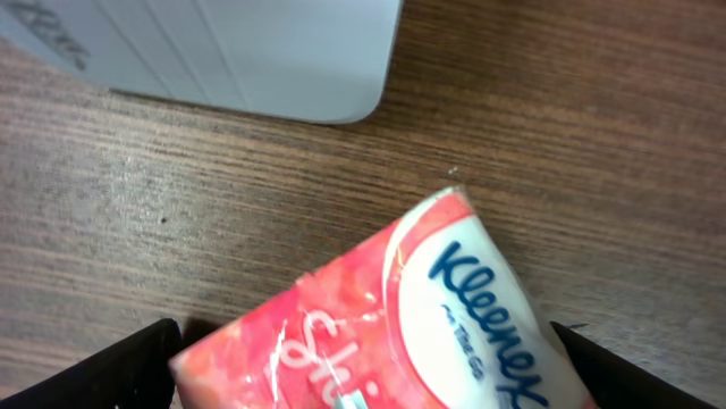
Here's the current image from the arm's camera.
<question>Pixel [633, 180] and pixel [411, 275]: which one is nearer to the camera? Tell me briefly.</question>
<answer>Pixel [411, 275].</answer>
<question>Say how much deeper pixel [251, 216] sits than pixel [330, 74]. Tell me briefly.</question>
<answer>by 2.7 centimeters</answer>
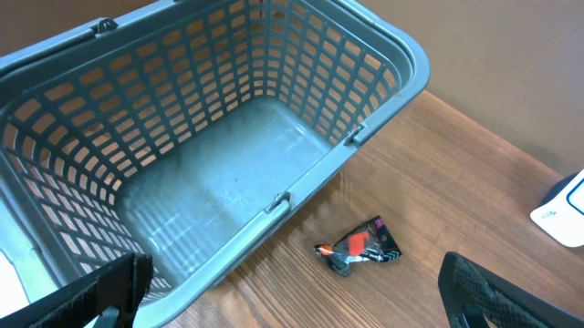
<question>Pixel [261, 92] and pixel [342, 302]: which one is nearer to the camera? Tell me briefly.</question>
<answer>Pixel [342, 302].</answer>
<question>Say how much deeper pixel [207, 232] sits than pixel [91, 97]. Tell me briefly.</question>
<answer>by 11.5 centimeters</answer>
